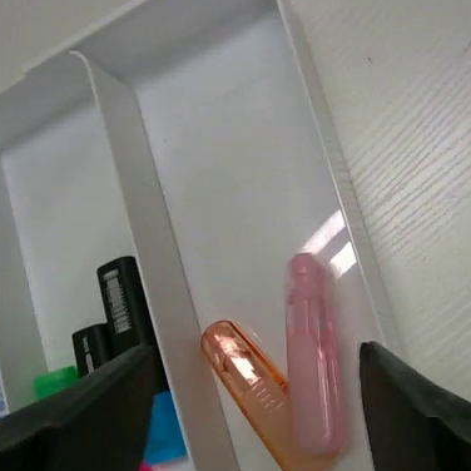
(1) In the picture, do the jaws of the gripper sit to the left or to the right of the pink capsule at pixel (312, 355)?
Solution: left
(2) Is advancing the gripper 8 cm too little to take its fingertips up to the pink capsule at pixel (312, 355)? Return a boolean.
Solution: false
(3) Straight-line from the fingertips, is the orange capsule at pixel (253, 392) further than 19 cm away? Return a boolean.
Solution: false
